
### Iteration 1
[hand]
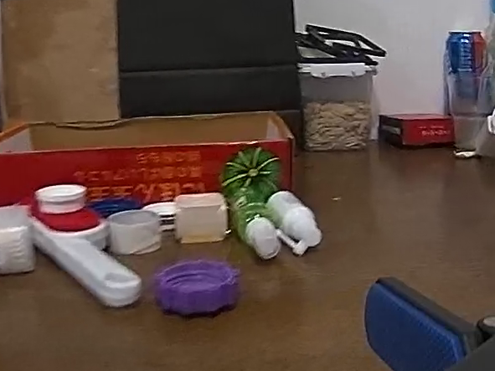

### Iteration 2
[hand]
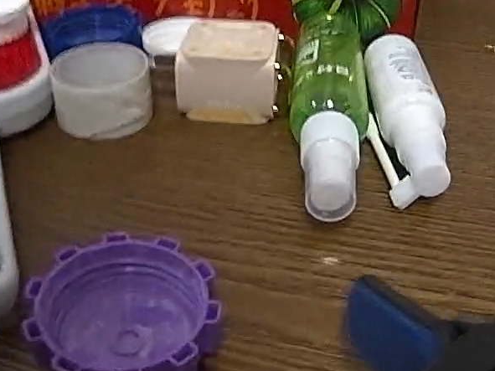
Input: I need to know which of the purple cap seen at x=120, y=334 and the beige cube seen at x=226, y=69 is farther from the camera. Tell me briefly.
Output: The beige cube lies farther out.
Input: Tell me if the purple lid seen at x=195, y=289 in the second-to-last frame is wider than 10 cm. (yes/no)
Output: No.
